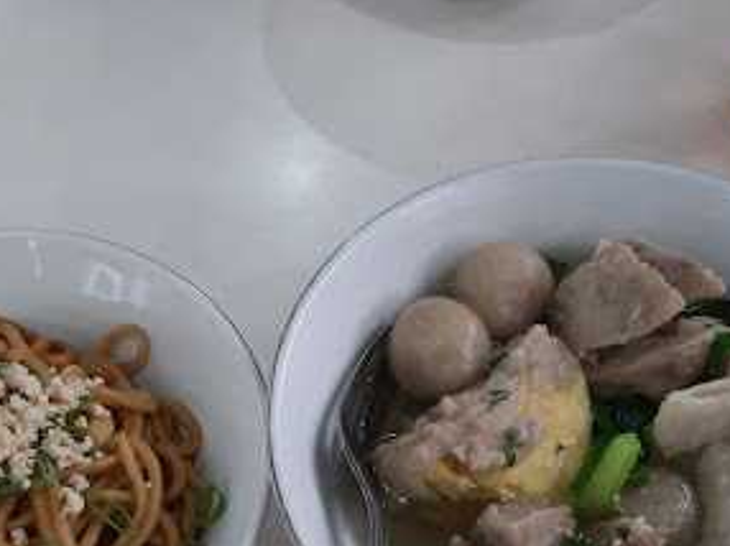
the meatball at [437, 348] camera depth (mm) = 434
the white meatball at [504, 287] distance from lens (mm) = 443
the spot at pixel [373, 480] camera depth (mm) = 421
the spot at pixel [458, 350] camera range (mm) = 436
